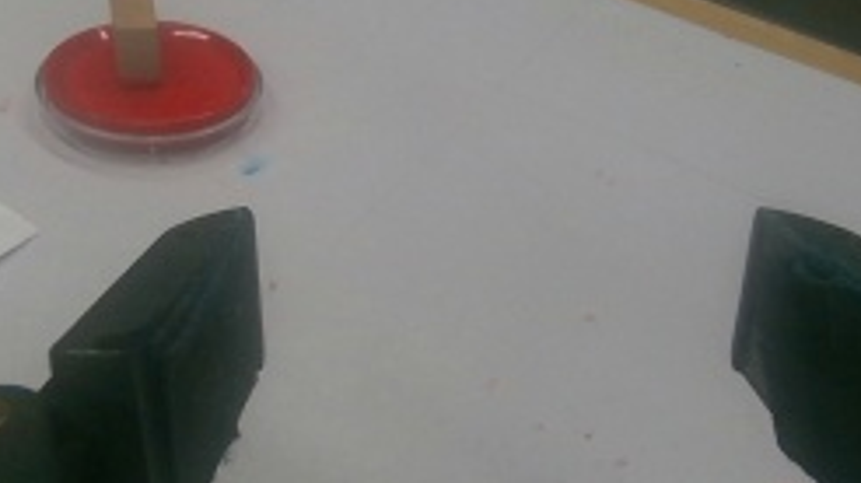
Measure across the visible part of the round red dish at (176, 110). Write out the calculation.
Physical size ~ 7.5 cm
Opposite edges: (40, 84), (257, 84)
Size in the image = 257 - 40 = 217 px
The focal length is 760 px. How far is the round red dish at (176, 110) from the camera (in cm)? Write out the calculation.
Depth = focal length * physical size / size in the image = 760 * 7.5 / 217 = 26.3 cm
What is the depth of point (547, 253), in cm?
26.9
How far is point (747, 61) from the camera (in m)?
0.418
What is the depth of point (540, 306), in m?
0.250
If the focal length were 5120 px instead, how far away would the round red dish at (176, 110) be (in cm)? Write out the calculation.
Depth = focal length * physical size / size in the image = 5120 * 7.5 / 217 = 177.0 cm
